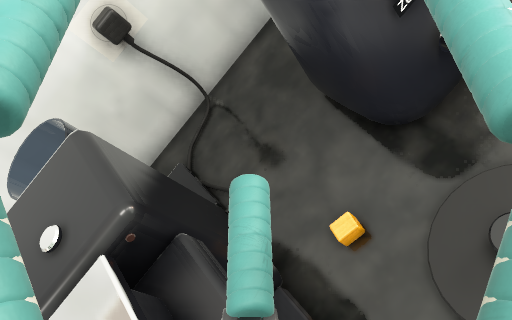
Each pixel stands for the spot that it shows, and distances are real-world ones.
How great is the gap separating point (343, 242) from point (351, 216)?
0.096ft

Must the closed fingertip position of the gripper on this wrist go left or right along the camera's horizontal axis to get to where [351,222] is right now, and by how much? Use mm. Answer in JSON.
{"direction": "right", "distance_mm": 103}

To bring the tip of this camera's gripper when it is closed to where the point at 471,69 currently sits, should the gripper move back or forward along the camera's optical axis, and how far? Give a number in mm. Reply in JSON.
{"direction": "back", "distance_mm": 40}

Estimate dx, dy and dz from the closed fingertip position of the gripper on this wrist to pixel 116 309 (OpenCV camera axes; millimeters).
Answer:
(-95, 125, 204)

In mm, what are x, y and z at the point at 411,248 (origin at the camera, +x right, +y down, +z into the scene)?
(158, 90, 494)

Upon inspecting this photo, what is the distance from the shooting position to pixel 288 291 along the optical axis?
0.55 metres

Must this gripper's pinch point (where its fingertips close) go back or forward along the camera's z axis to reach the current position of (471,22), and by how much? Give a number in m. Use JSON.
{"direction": "back", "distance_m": 0.036}

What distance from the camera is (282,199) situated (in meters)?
0.61

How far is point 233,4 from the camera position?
0.74 metres

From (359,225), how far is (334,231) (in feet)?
0.09

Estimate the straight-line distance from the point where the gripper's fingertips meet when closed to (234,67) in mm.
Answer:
671

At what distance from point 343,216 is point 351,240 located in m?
0.03

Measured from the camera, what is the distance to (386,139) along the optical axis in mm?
566

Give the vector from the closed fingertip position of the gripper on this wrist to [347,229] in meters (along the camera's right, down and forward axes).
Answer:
(0.099, 0.097, 0.391)

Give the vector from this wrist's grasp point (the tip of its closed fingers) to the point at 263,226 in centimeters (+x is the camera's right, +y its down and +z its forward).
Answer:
(0.3, 4.4, 2.4)

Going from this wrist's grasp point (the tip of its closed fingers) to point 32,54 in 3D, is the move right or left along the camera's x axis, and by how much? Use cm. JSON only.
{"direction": "left", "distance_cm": 3.8}

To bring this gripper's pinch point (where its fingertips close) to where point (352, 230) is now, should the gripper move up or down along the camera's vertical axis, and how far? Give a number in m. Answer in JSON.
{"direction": "down", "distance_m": 0.098}

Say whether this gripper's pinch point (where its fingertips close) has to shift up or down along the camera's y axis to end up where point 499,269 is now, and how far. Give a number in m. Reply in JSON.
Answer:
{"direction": "down", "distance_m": 0.038}

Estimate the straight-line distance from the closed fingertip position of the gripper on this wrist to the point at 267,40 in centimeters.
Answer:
66.1

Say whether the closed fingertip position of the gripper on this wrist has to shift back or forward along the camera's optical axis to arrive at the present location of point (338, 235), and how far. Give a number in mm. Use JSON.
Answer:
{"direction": "forward", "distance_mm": 394}
